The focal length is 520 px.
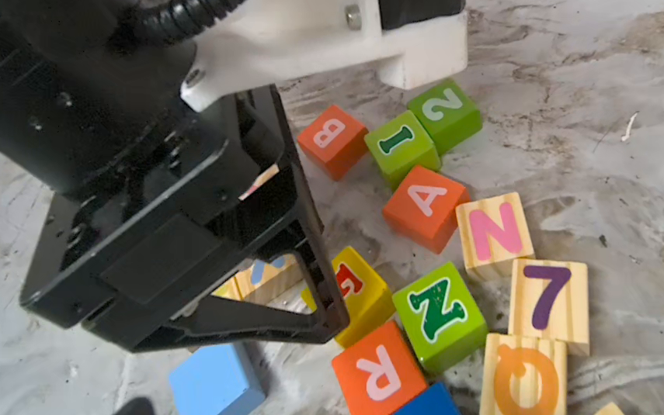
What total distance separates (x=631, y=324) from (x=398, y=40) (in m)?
0.14

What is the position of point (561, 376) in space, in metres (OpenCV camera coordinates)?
(0.082, 0.055, 0.183)

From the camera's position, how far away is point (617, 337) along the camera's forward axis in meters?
0.20

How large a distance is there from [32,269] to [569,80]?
24.6 centimetres

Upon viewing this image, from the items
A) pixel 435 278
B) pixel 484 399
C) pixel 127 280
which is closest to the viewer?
pixel 127 280

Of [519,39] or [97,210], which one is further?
[519,39]

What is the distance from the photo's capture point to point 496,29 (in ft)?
0.99

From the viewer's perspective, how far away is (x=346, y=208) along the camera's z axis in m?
0.28

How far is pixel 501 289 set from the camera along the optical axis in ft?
0.73

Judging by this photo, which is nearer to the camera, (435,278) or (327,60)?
(327,60)

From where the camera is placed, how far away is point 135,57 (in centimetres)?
14.4

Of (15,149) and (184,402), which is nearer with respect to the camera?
(15,149)

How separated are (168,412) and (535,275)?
6.57 inches

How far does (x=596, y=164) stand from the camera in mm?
233

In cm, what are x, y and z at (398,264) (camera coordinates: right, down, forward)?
(3.2, 2.3, 24.7)

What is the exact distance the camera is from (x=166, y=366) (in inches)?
10.52

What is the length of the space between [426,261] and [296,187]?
103 millimetres

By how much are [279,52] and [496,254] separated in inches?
4.79

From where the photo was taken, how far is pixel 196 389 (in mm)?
238

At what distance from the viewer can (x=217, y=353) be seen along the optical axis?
0.24 meters

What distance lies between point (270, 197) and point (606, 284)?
142 mm

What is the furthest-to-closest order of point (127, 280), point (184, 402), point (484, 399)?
point (184, 402)
point (484, 399)
point (127, 280)

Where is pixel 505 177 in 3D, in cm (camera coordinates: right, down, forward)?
(8.6, -1.4, 24.8)
